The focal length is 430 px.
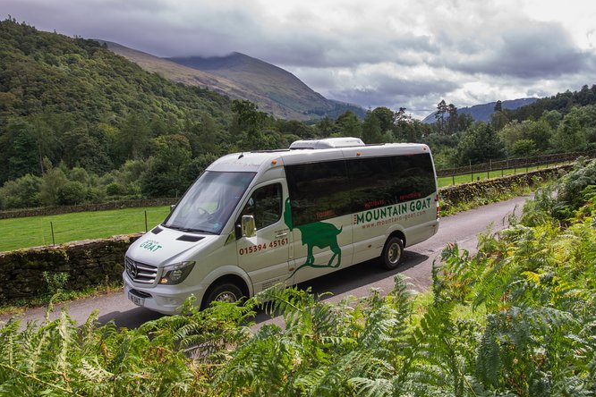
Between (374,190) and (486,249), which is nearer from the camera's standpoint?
(486,249)

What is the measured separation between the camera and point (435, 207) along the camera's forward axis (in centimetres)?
1160

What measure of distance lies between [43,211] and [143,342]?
212 ft

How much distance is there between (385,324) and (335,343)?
362 millimetres

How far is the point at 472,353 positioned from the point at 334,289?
7368 millimetres

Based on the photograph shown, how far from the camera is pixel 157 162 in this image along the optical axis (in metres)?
76.5

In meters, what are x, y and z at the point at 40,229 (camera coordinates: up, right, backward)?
(-2.88, -24.03, -40.15)

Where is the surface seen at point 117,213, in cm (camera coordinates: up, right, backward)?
(-178, -2176, -5187)

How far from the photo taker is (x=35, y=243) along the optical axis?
30.7 m

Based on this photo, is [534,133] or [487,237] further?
[534,133]

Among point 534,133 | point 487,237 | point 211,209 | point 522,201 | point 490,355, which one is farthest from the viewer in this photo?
point 534,133

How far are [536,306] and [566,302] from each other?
17 centimetres

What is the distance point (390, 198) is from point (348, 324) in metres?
7.93

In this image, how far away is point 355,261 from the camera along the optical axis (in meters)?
9.55

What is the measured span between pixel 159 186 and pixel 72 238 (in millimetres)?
42256

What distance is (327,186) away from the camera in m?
9.01

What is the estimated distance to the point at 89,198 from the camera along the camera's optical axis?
241ft

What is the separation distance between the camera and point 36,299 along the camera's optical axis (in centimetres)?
970

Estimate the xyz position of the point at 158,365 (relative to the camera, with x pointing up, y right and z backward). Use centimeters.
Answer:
(-90, -75, -231)

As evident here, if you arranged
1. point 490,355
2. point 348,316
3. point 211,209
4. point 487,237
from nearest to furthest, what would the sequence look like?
point 490,355
point 348,316
point 211,209
point 487,237

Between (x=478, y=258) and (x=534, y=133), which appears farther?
(x=534, y=133)

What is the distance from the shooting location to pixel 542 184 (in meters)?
21.3

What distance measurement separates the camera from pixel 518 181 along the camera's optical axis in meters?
22.8
